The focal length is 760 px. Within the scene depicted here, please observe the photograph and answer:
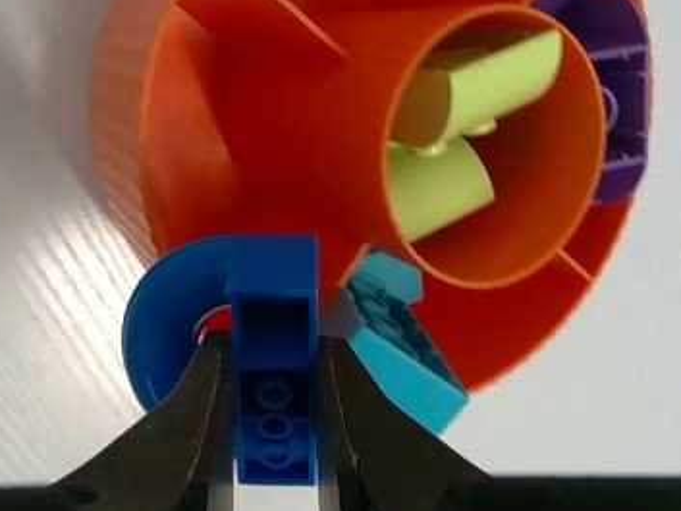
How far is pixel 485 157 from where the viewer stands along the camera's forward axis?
0.203 meters

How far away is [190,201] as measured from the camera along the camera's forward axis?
0.232m

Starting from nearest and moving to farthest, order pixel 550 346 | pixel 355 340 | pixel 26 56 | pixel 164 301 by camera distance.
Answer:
pixel 164 301 < pixel 355 340 < pixel 26 56 < pixel 550 346

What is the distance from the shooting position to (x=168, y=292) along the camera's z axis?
143mm

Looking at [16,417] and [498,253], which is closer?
[498,253]

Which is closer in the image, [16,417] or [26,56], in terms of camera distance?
[26,56]

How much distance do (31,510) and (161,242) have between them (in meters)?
0.129

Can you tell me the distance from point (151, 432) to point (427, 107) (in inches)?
3.83

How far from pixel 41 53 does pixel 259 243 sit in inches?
5.18

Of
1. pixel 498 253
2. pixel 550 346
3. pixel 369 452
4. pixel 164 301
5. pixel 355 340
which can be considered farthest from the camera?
pixel 550 346

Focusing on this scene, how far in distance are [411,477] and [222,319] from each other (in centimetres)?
7.6

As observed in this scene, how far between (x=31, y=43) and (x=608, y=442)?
0.333m

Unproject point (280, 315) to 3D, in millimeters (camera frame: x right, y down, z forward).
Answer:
(-10, 10, 131)

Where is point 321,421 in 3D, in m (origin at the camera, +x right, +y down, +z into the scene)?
(-0.003, 0.025, 0.114)

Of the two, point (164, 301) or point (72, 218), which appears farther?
point (72, 218)

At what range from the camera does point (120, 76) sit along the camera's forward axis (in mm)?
175

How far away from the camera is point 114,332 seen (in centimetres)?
25.9

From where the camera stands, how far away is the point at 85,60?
0.232m

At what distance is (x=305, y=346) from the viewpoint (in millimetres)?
133

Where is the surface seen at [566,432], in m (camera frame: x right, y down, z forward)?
(0.111, 0.087, 0.383)

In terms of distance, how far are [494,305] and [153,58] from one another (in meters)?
0.126

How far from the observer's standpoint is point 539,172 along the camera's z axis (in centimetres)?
19.2

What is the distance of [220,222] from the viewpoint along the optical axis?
23.5 cm
